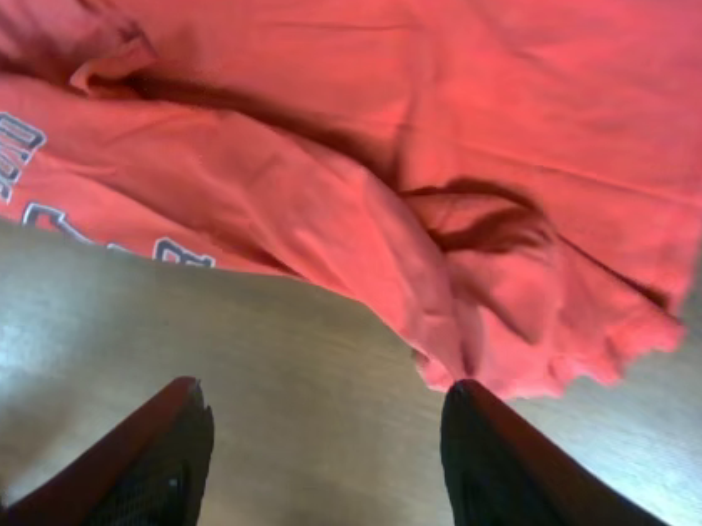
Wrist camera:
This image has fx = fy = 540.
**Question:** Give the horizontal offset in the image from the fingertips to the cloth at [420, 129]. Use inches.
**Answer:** Centering the tool tip on the cloth at [420, 129] calls for a sideways translation of 2.5in to the right.

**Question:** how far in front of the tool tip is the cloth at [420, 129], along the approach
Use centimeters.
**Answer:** The along-axis distance from the fingertips to the cloth at [420, 129] works out to 30.0cm.

